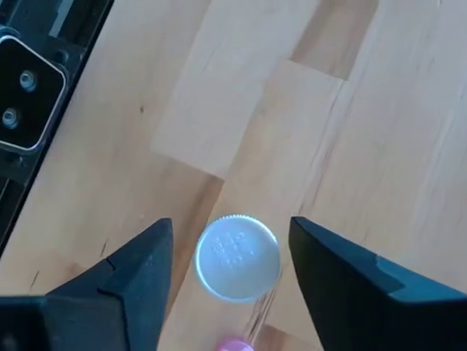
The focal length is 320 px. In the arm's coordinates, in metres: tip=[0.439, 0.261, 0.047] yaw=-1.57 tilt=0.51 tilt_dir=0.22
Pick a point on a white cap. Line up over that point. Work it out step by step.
White cap: at (236, 255)
Spot straight below the gripper: (237, 230)
Error right in the image ≈ 0.000 m
Error up in the image ≈ -0.007 m
Image right, in the arm's axes = (cos(yaw), sin(yaw)) = (cos(-1.57), sin(-1.57)) = (0.001, -1.000)
Image up, in the arm's axes = (-sin(yaw), cos(yaw)) = (1.000, 0.001)
Move = error right · image right + error up · image up = 0.000 · (0.001, -1.000) + (-0.007) · (1.000, 0.001) = (-0.007, 0.000) m
New position = tip + move = (0.439, 0.261) + (-0.007, 0.000) = (0.432, 0.261) m
Distance to move = √((-0.007)² + 0.000²) = 0.007 m
Lined up before the move (within 0.02 m)? 0.007 < 0.02, so yes
